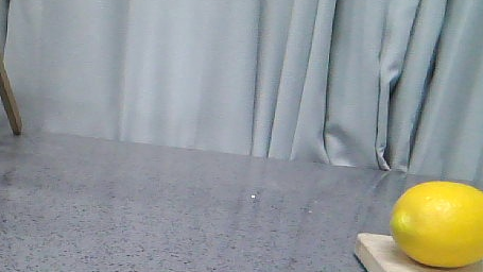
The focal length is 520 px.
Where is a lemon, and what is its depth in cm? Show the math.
Location: (446, 223)
Endpoints: (442, 267), (452, 181)
Size in pixels = √((452 - 442)² + (267 - 181)²) = 87 px
Actual size ≈ 6.5 cm
Distance = focal length × actual size / size in pixels = 520 × 6.5 / 87 = 38.9 cm
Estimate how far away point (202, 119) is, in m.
0.761
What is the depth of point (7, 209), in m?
0.465
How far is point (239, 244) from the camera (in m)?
0.450
